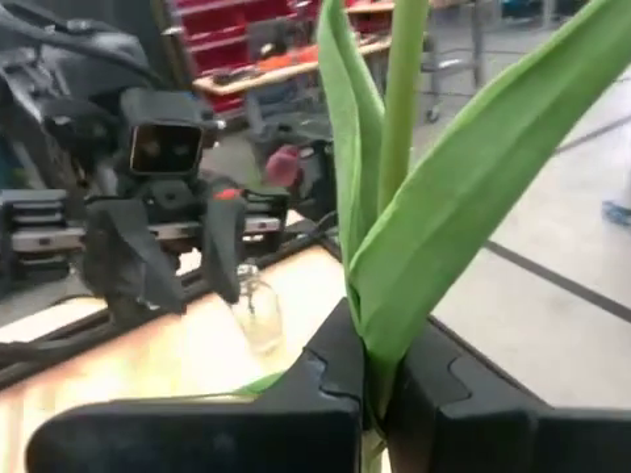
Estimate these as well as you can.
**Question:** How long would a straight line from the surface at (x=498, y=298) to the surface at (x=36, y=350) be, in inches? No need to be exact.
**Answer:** roughly 66 in

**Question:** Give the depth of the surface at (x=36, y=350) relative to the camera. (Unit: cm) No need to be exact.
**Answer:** roughly 67 cm

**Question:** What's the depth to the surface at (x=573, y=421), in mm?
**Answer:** roughly 34 mm

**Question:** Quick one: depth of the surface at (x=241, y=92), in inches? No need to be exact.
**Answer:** roughly 126 in

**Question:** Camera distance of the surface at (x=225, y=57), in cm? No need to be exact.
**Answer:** roughly 415 cm

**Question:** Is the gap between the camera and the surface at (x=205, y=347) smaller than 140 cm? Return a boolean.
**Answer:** true

